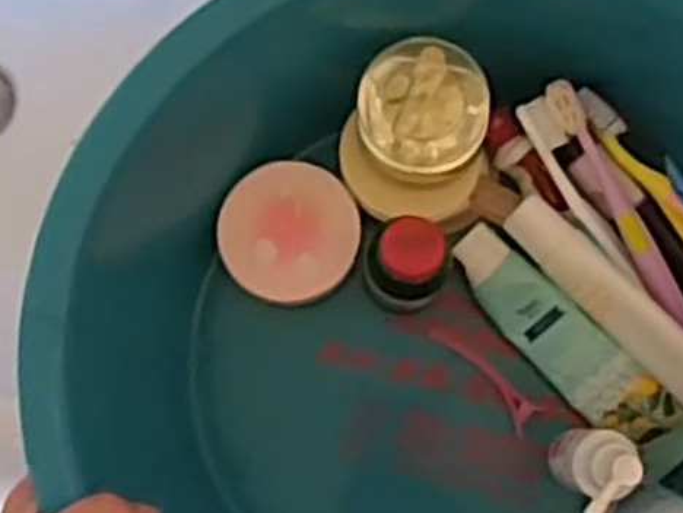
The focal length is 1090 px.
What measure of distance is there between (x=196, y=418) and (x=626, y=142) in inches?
10.72

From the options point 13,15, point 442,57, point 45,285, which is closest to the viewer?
point 45,285

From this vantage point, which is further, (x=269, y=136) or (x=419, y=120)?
(x=269, y=136)

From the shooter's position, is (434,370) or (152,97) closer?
(152,97)

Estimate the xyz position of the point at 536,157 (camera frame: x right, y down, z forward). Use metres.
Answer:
(0.100, -0.051, 0.553)

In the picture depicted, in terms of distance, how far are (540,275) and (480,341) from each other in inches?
2.02

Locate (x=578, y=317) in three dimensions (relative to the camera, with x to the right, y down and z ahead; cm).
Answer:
(12.4, 3.2, 56.4)

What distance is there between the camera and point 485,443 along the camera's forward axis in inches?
23.18

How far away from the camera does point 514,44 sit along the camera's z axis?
58.0cm

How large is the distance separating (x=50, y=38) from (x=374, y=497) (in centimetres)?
44.3

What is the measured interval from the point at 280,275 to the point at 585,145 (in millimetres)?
173

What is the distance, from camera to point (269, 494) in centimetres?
60.1

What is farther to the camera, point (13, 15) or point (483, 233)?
point (13, 15)

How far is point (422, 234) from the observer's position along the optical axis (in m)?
0.50

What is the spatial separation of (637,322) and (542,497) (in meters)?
0.11

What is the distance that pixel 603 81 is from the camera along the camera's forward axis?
55.7cm

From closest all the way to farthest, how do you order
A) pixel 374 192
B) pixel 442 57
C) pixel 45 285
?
1. pixel 45 285
2. pixel 442 57
3. pixel 374 192

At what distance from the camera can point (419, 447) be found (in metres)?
0.59

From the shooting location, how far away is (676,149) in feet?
1.78

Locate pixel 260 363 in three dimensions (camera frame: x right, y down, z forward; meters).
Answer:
(-0.043, 0.058, 0.597)

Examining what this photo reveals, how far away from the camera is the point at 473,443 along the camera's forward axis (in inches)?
23.23

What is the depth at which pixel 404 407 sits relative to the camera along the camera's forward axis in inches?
23.46

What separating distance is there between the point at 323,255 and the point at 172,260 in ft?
0.25
